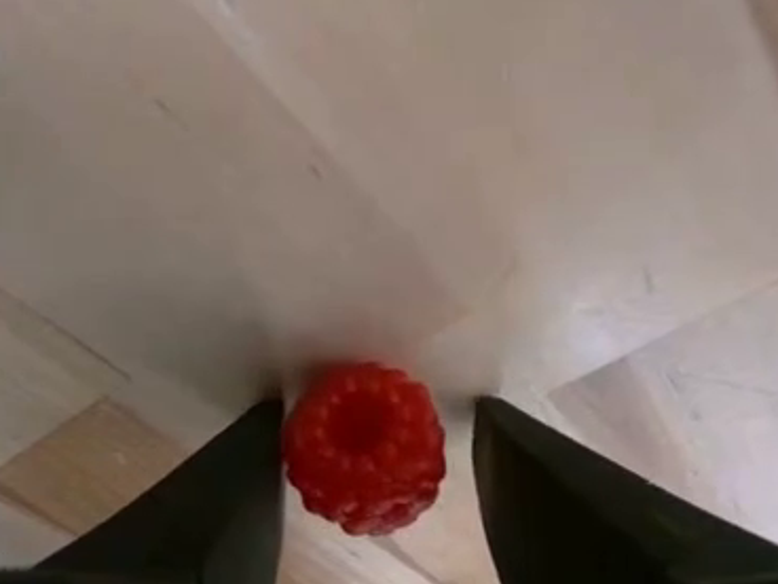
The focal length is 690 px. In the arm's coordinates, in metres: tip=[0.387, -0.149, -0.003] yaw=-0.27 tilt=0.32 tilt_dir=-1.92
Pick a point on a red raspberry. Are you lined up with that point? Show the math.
Red raspberry: at (362, 447)
Spot straight below the gripper: (389, 427)
Error right in the picture: about -0.005 m
Error up in the picture: about 0.006 m (as if seen from straight overhead; perspective puts the point's pixel below the landing spot)
Picture right, in the arm's axes = (cos(yaw), sin(yaw)) = (cos(-0.27), sin(-0.27)) = (0.964, -0.267)
Picture up, in the arm's axes = (-sin(yaw), cos(yaw)) = (0.267, 0.964)
Move = error right * picture right + error up * picture up = -0.005 * (0.964, -0.267) + 0.006 * (0.267, 0.964) = (-0.003, 0.007) m
Goal = tip + move = (0.387, -0.149) + (-0.003, 0.007) = (0.384, -0.142) m
Distance to move = sqrt((-0.003)^2 + 0.007^2) = 0.008 m
Lined up (within 0.02 m)? 0.008 < 0.02, so yes
